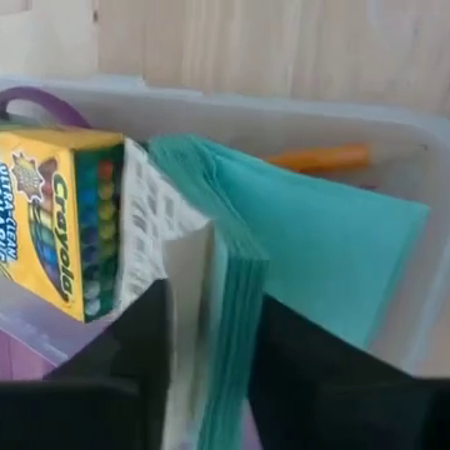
the yellow-green crayon box at (33, 214) L/R of the gripper	left
the orange pencil at (320, 158) L/R of the gripper	right
the orange pencil at (320, 158) vertical misalignment, end effector frame	up: 32 mm
fingertip advance needed to reach the orange pencil at (320, 158)	37 mm
